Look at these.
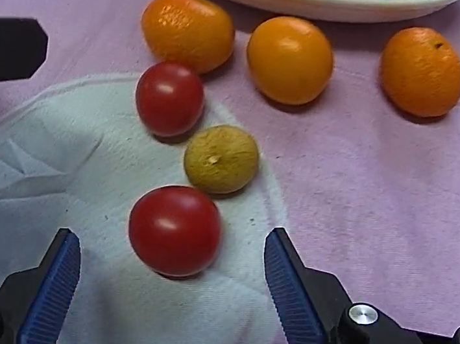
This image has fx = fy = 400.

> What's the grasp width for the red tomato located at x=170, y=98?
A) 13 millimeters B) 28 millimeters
B
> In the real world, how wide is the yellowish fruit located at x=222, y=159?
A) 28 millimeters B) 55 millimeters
A
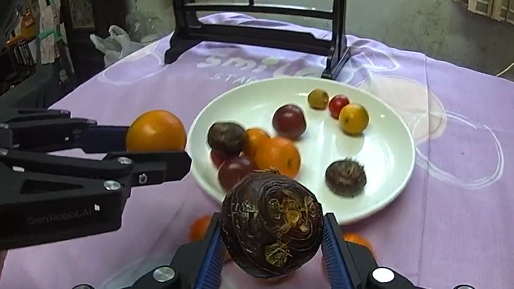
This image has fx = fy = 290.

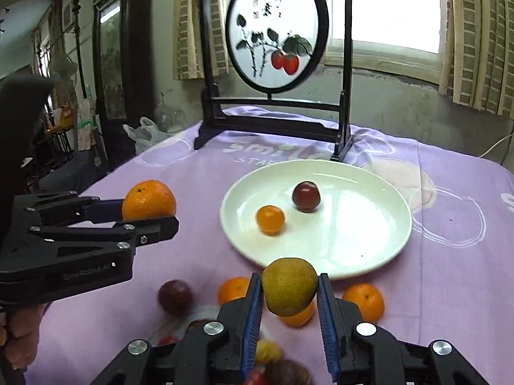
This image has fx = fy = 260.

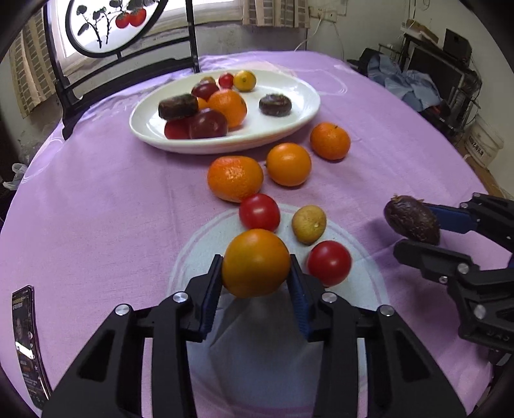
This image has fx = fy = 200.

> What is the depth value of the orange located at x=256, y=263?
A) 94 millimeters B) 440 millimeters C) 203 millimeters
A
